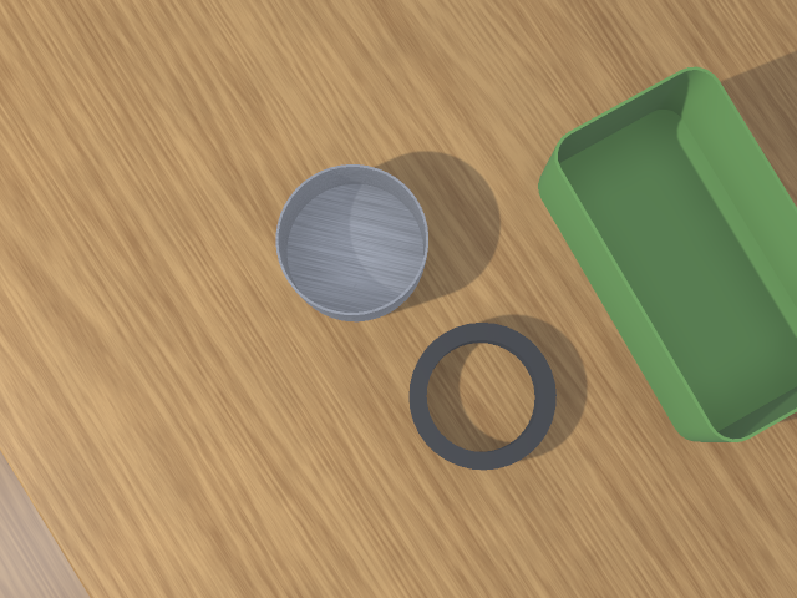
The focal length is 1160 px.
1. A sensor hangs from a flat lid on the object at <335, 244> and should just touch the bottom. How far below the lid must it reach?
about 4.9cm
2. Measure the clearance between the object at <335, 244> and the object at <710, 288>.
about 8.7cm
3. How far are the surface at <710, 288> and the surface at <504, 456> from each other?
about 19.0cm
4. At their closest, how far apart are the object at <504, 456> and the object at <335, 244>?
about 3.5cm
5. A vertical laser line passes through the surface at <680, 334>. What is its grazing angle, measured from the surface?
about 90°
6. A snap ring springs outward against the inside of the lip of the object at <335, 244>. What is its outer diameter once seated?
about 9.8cm
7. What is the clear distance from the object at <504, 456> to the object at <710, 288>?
about 5.8cm
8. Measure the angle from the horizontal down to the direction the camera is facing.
about 83°
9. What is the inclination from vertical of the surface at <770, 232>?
about 0°
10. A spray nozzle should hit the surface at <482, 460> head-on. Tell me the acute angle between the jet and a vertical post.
about 0°
